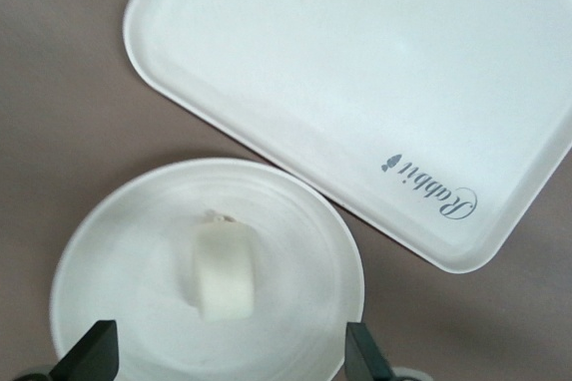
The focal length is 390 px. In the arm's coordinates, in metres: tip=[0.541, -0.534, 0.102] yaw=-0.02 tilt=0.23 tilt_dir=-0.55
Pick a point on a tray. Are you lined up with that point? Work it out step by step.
Tray: pixel (404, 82)
Spot straight below the gripper: (215, 278)
Gap right in the image: about 0.136 m
Gap up in the image: about 0.116 m
Image right, in the arm's axes = (cos(yaw), sin(yaw)) = (cos(-0.02), sin(-0.02)) = (1.000, -0.020)
Image up, in the arm's axes = (-sin(yaw), cos(yaw)) = (0.020, 1.000)
Move = gap right * image right + gap up * image up = 0.136 * (1.000, -0.020) + 0.116 * (0.020, 1.000) = (0.138, 0.113) m
New position = tip + move = (0.541, -0.534) + (0.138, 0.113) = (0.679, -0.421) m
Distance to move = sqrt(0.138^2 + 0.113^2) = 0.178 m
Lined up (within 0.02 m)? 0.178 >= 0.02, so no
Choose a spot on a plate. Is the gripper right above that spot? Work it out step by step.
Plate: pixel (198, 376)
Spot straight below the gripper: (215, 278)
Gap right in the image: about -0.013 m
Gap up in the image: about -0.090 m
Image right, in the arm's axes = (cos(yaw), sin(yaw)) = (cos(-0.02), sin(-0.02)) = (1.000, -0.020)
Image up, in the arm's axes = (-sin(yaw), cos(yaw)) = (0.020, 1.000)
Move = gap right * image right + gap up * image up = -0.013 * (1.000, -0.020) + (-0.090) * (0.020, 1.000) = (-0.015, -0.090) m
New position = tip + move = (0.541, -0.534) + (-0.015, -0.090) = (0.526, -0.624) m
Distance to move = sqrt((-0.015)^2 + (-0.090)^2) = 0.091 m
Lined up (within 0.02 m)? 0.091 >= 0.02, so no
